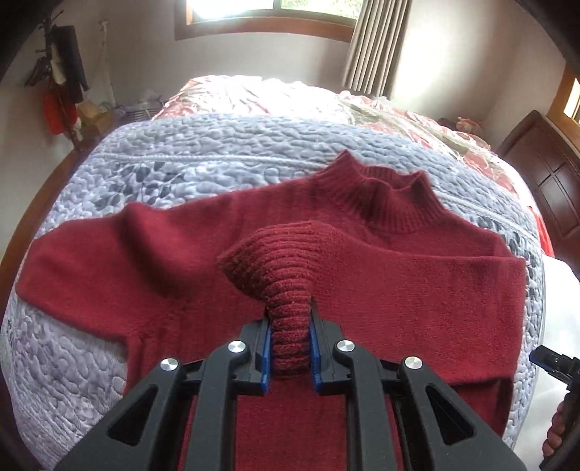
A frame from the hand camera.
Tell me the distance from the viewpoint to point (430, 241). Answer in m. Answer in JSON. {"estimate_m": 0.222}
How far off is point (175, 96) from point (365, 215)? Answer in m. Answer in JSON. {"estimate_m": 1.288}
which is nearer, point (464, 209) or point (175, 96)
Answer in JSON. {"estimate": "point (464, 209)"}
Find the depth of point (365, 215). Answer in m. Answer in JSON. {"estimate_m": 0.234}
